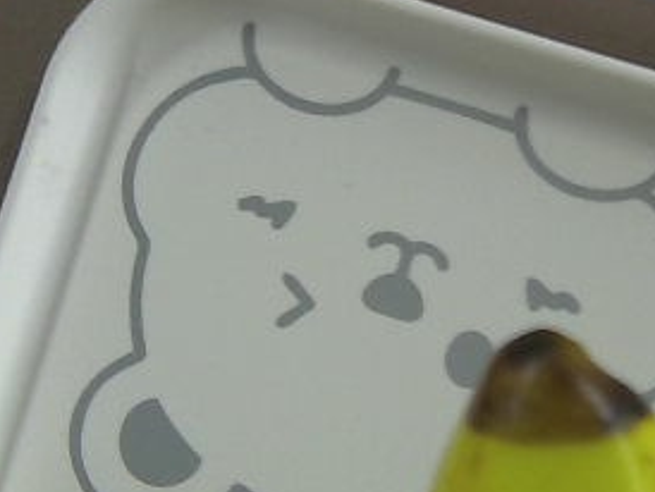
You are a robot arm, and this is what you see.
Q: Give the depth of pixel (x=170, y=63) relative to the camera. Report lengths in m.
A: 0.219 m
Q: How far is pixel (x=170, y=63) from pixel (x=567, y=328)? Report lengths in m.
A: 0.091 m
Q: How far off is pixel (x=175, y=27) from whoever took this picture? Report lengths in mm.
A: 218 mm
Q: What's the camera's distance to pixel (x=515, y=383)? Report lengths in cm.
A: 16.8 cm
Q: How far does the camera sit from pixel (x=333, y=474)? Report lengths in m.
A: 0.211 m
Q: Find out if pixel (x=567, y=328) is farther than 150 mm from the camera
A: yes
